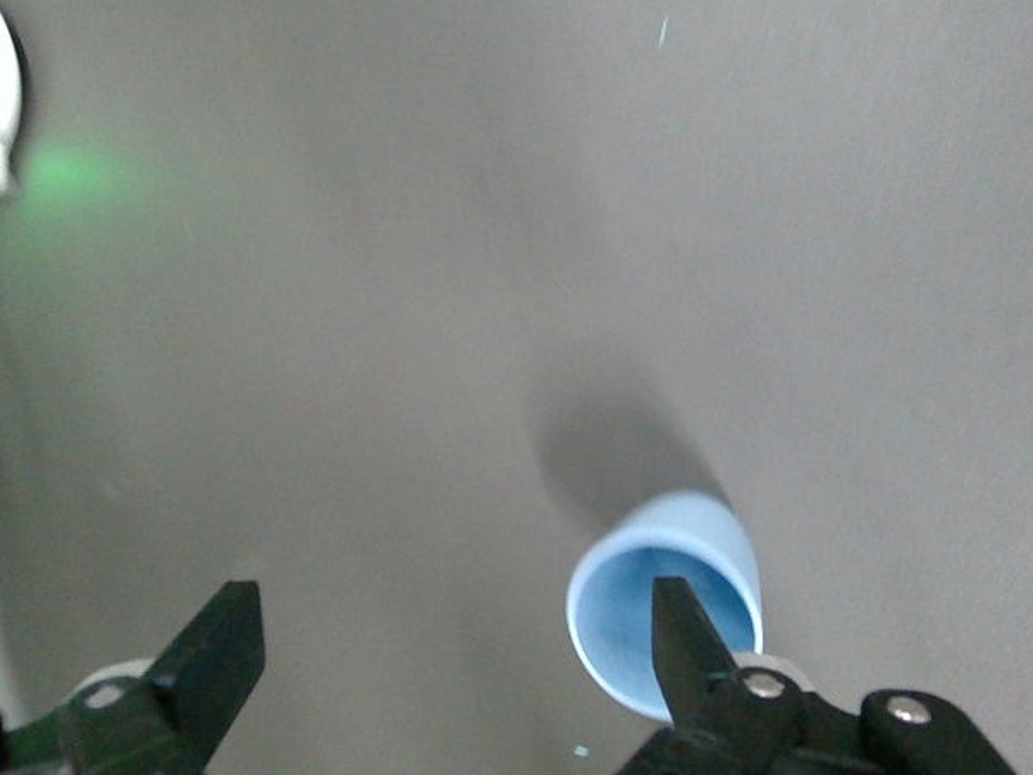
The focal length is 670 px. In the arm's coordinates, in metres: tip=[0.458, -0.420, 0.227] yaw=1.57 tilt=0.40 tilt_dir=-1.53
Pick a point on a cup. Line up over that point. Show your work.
Cup: pixel (632, 612)
Spot straight below the gripper: (645, 436)
Gap right in the picture ~ 0.004 m
Gap up in the picture ~ -0.080 m
Picture right, in the arm's axes = (cos(yaw), sin(yaw)) = (cos(1.57), sin(1.57)) = (0.001, 1.000)
Picture up, in the arm's axes = (-sin(yaw), cos(yaw)) = (-1.000, 0.001)
Move = gap right * picture right + gap up * picture up = 0.004 * (0.001, 1.000) + (-0.080) * (-1.000, 0.001) = (0.080, 0.004) m
New position = tip + move = (0.458, -0.420) + (0.080, 0.004) = (0.538, -0.416) m
Distance to move = sqrt(0.080**2 + 0.004**2) = 0.080 m
Lined up before the move (within 0.02 m)? 0.080 >= 0.02, so no
